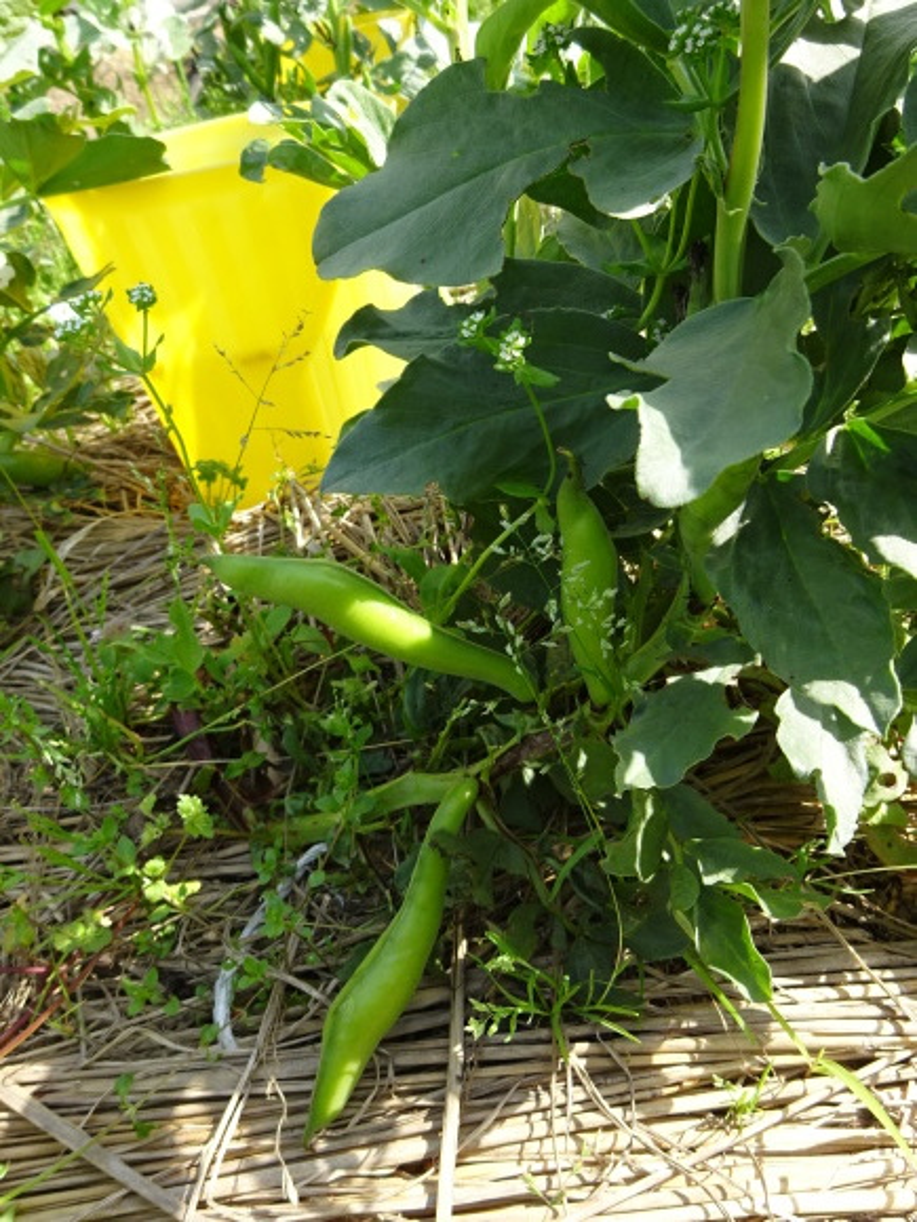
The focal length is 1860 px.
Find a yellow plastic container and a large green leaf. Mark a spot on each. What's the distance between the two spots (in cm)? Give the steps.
Yellow plastic container: at (235, 304), depth: about 102.2 cm
Large green leaf: at (496, 167), depth: about 69.4 cm
Difference across the image: about 13.7 cm
Depth difference = 102.2 - 69.4 = 32.8 cm
Total distance = sqrt(difference across the image^2 + depth difference^2) = sqrt(13.7^2 + 32.8^2) = 35.5 cm
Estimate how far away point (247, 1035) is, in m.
0.788
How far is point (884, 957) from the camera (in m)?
0.796
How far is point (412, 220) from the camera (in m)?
0.698
